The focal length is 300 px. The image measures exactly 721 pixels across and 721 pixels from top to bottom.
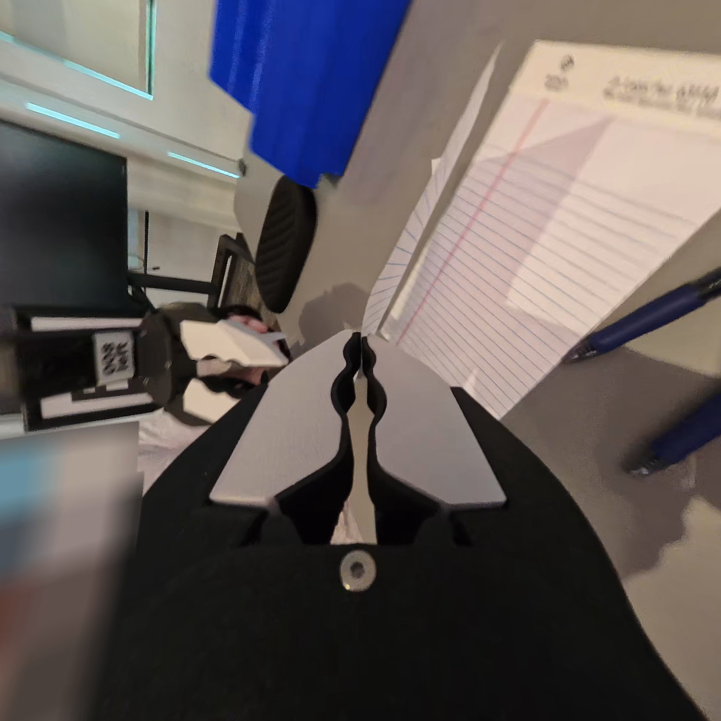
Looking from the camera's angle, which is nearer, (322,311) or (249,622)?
(249,622)

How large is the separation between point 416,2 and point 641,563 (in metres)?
0.400

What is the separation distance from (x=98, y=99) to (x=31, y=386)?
9.138 ft

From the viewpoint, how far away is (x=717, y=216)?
0.121 metres

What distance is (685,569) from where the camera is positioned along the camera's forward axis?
0.432 feet

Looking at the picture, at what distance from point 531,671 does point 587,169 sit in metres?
0.201

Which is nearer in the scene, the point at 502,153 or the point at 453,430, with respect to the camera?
the point at 453,430

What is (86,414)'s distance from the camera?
639mm

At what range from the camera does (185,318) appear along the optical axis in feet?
0.711

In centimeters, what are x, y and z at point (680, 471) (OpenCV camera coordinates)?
(14.0, 4.9, 13.2)

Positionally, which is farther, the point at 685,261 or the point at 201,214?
the point at 201,214

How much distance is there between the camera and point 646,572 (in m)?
0.142

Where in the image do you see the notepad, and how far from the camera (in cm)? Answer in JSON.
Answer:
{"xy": [546, 234], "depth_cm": 16.9}

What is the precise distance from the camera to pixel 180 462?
6.9 centimetres

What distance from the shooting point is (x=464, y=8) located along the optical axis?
206mm

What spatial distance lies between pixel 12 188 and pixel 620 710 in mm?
1844

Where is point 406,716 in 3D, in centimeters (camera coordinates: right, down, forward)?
(0.5, 4.2, 3.6)

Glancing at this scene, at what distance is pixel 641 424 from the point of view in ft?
0.465
